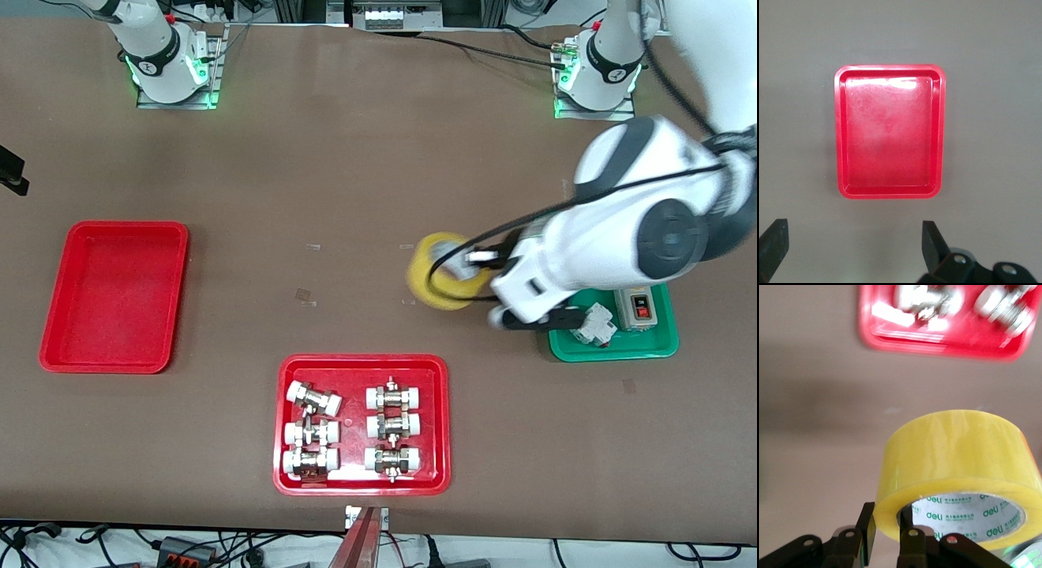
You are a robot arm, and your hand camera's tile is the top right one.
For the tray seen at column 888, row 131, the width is 26.6 cm.
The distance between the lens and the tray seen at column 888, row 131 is 58.7 cm.
